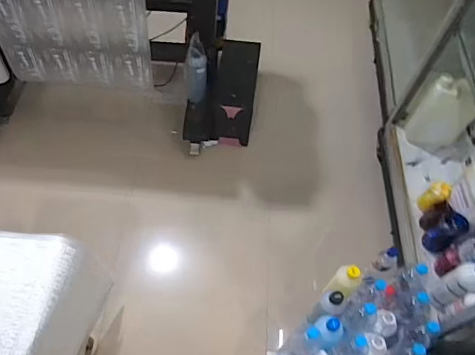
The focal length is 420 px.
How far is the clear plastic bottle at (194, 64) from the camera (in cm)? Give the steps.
Edge pixels: (196, 32), (196, 104)
Physical size ~ 30.6 cm
Size in pixels = 104 - 32 = 72 px
Depth = focal length * physical size / size in pixels = 420 * 30.6 / 72 = 178.5 cm
